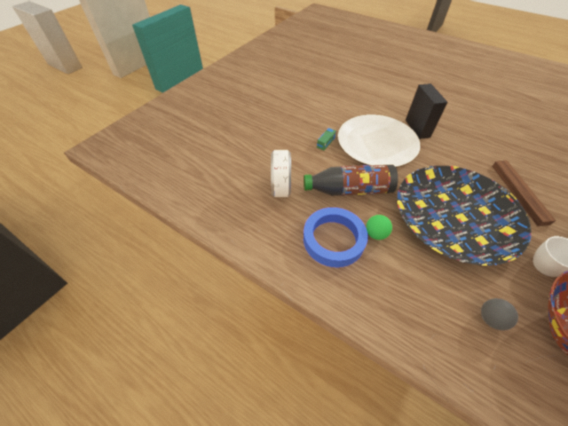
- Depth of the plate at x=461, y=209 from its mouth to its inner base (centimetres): 2.2
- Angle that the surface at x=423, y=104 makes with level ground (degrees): 90
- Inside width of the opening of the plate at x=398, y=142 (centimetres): 17.3
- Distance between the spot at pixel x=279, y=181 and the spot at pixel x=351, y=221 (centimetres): 14.2
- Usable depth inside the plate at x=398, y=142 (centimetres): 1.0
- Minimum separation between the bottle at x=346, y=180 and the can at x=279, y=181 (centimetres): 2.5
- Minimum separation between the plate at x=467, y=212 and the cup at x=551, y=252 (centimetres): 1.4
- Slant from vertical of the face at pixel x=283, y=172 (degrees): 48
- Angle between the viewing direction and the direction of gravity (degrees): 37
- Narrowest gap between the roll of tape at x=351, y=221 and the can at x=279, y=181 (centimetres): 5.7
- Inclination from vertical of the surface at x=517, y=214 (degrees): 56
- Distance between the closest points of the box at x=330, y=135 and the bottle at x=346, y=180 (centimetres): 9.0
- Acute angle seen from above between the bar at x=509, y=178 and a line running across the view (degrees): 84
